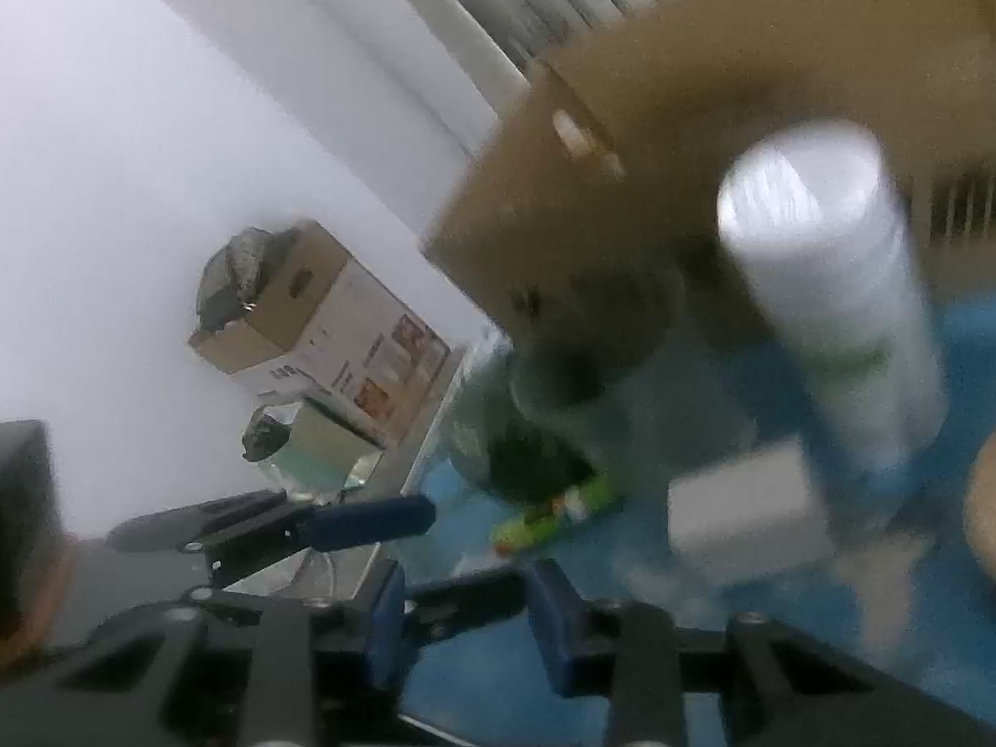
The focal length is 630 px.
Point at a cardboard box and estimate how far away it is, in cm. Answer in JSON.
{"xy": [328, 336], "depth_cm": 148.9}
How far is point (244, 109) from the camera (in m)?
1.164
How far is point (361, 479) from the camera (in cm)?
163.4
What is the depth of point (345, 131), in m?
1.221
